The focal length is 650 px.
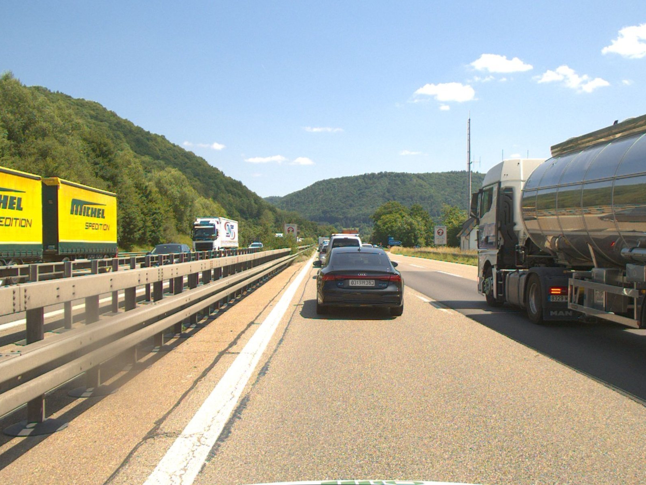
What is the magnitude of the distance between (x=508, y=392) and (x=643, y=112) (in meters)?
6.32

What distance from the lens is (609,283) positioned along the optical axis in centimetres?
981

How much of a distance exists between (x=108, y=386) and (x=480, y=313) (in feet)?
31.5

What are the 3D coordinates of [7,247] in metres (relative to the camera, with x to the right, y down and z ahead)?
(-10.83, 0.17, 22.65)

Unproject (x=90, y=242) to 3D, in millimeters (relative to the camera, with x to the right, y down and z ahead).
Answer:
(-10825, 6, 30624)

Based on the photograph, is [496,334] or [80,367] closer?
[80,367]

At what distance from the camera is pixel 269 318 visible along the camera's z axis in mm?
13261

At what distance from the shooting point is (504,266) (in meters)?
15.6

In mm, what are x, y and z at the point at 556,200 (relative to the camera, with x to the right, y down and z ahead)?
(4393, -759, 12169)

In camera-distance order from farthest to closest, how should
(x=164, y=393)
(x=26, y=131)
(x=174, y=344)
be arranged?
(x=26, y=131)
(x=174, y=344)
(x=164, y=393)

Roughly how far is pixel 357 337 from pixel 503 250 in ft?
21.0

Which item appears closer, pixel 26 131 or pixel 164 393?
pixel 164 393

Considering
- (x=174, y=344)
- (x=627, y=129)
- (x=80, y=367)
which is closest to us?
(x=80, y=367)

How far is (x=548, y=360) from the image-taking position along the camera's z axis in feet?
28.6

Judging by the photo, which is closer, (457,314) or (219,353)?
(219,353)

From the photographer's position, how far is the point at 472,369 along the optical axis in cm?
798

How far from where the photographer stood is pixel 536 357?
29.3ft

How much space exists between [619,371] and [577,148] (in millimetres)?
6256

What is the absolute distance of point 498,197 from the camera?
16.1 metres

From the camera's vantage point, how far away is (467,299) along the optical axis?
18267 millimetres

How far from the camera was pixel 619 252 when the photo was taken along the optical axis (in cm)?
1048

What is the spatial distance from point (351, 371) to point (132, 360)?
2.67m

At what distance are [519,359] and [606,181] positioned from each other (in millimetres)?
3289
